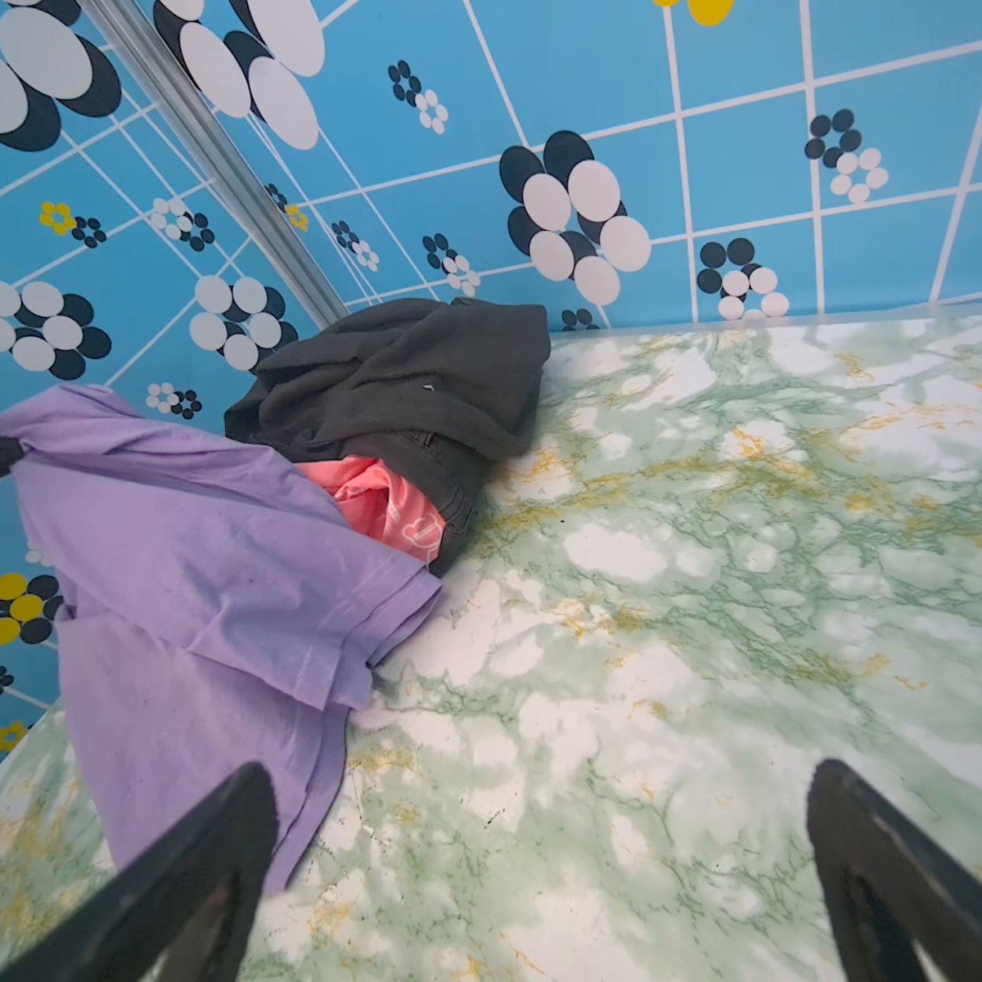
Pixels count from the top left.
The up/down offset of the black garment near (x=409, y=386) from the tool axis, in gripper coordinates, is 61 mm down.
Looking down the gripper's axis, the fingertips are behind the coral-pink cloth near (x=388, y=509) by 301 mm.
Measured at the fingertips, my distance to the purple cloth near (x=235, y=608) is 322 mm.
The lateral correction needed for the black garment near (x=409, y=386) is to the left.
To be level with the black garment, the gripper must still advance 397 mm.
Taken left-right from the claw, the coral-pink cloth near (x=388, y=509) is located 108 mm to the left.
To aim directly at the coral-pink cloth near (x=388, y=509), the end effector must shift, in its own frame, down.
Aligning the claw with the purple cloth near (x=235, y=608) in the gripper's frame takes 190 mm to the left and 141 mm down.
